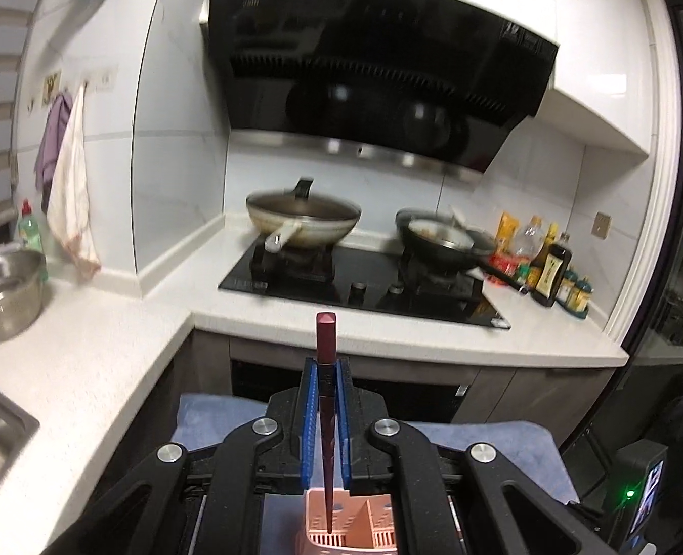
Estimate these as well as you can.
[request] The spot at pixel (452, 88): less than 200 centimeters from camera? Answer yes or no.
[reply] yes
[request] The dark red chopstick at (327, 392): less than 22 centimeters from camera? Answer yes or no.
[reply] yes
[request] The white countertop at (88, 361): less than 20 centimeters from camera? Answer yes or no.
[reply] no
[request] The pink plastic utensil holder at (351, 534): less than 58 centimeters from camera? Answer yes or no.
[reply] yes
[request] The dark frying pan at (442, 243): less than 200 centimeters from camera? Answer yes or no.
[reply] yes
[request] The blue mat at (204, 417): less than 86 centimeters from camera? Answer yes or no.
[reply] yes
